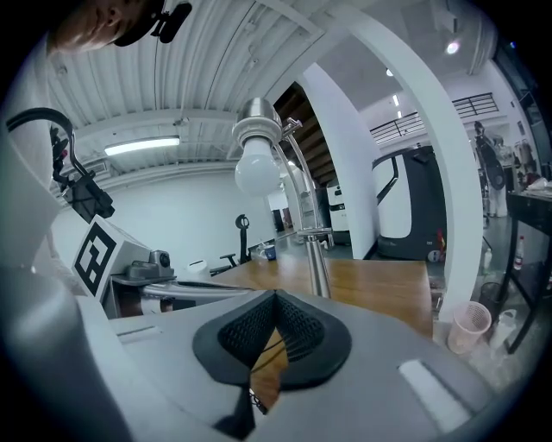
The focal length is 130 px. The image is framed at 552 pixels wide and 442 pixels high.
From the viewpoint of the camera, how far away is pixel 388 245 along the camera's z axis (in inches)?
41.01

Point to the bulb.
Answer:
(257, 170)

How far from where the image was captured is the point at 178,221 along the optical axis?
256.6 centimetres

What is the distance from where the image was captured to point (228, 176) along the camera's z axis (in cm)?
332.5

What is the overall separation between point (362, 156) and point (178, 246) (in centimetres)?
385.3

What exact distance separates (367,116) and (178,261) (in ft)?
27.367

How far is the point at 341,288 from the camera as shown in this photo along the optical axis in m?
0.376

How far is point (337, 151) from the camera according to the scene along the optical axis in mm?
1093

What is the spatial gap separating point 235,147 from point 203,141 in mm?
675

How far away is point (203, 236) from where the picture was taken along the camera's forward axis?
9.335 feet

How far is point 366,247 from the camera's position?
121.6 cm

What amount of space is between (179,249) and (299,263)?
2951 millimetres

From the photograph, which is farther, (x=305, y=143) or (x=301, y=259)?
(x=305, y=143)

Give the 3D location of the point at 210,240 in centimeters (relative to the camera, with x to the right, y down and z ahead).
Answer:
(-159.2, 42.1, 291.3)

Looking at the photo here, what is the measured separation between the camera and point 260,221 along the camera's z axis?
12.164ft

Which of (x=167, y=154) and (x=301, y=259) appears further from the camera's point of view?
(x=167, y=154)

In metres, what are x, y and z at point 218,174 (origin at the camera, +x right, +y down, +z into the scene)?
(-1.531, -1.279, 3.174)

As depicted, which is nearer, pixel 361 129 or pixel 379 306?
pixel 379 306
